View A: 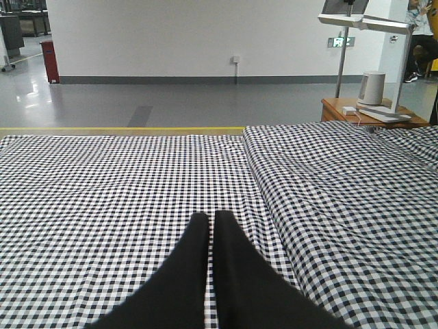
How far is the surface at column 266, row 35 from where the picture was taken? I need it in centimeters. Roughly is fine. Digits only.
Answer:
425
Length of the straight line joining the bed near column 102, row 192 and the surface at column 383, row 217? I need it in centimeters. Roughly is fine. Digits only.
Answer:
76
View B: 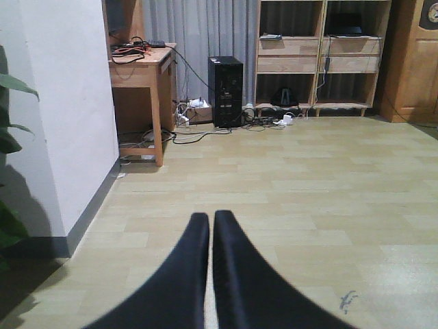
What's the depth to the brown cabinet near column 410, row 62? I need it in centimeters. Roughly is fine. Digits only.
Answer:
306
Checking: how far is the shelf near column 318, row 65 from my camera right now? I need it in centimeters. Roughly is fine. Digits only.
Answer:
324
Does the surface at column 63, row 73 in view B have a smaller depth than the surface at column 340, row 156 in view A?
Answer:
Nope.
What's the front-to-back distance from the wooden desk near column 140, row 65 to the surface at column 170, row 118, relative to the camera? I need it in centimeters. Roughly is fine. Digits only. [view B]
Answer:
84
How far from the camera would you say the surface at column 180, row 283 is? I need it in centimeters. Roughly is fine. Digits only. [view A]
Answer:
7
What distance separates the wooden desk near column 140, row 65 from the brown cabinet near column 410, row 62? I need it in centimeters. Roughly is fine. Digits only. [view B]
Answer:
249
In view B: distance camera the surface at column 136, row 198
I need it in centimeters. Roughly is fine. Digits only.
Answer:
177
